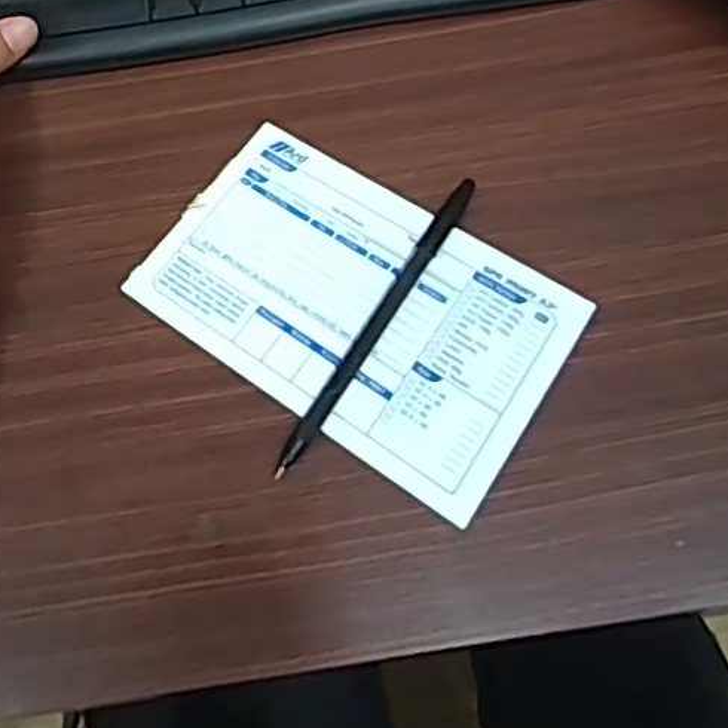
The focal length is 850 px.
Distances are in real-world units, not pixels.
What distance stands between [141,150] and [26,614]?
200 mm

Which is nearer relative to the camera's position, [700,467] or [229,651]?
[229,651]

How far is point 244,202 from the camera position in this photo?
37.2 centimetres

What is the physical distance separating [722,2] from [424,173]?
0.181 metres

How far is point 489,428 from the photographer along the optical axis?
0.348m

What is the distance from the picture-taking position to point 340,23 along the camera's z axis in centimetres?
40.5

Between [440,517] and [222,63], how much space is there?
0.230 metres

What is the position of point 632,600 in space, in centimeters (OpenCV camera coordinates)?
(8.7, 7.6, 33.4)

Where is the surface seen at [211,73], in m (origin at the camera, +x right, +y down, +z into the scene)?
(-0.073, -0.141, 0.393)

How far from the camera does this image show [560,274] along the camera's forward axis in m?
0.376

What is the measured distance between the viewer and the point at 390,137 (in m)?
0.388

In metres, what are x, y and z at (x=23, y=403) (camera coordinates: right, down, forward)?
(-0.137, 0.016, 0.333)

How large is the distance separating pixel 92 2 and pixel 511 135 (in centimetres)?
21.5

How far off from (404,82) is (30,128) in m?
0.183

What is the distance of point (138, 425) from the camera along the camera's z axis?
13.28 inches

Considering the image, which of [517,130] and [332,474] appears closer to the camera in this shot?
[332,474]

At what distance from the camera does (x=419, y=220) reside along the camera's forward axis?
0.374 meters

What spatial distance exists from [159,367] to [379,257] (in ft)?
0.342

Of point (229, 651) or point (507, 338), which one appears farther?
point (507, 338)

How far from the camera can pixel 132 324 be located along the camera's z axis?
351 millimetres

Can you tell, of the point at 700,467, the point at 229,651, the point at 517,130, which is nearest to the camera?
the point at 229,651

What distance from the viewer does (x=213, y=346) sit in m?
0.350

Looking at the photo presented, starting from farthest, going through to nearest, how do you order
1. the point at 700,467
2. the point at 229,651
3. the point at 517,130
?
the point at 517,130 → the point at 700,467 → the point at 229,651
